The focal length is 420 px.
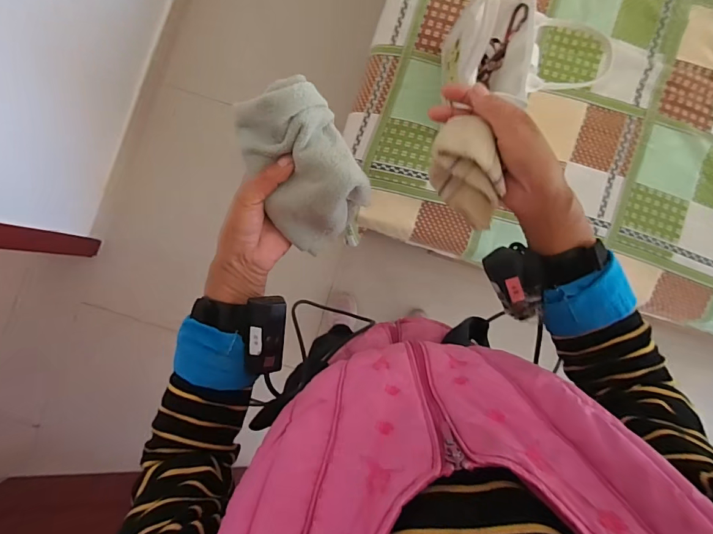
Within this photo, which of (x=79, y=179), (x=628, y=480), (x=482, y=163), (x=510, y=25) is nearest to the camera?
(x=628, y=480)

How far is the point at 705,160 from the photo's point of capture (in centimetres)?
95.2

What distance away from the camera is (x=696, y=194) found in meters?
0.965

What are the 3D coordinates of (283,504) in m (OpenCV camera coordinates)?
(-0.039, 0.127, 0.224)

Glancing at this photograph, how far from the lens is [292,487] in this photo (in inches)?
9.15

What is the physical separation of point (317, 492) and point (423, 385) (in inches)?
4.37

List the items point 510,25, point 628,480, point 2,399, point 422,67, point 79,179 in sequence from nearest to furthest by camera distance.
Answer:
1. point 628,480
2. point 510,25
3. point 422,67
4. point 2,399
5. point 79,179

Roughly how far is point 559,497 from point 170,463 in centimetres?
29.9

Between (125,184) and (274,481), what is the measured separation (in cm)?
145.1

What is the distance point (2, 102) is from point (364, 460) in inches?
63.28

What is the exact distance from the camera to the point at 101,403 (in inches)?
58.73

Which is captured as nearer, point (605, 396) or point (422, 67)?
point (605, 396)

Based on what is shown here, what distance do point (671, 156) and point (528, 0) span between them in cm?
52.2

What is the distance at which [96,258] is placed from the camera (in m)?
1.401

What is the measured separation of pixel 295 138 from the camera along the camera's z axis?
1.167 feet

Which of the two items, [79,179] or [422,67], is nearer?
[422,67]

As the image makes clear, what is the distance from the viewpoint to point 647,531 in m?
0.196

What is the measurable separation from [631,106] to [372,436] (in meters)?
1.043

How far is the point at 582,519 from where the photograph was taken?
196 mm

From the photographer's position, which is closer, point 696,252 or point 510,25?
point 510,25

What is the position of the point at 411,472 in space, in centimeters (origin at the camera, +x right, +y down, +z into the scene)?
(2.9, 10.9, 22.2)

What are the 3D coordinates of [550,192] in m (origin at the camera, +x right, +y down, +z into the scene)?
(0.168, -0.065, 0.363)

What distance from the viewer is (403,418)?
27.1 cm
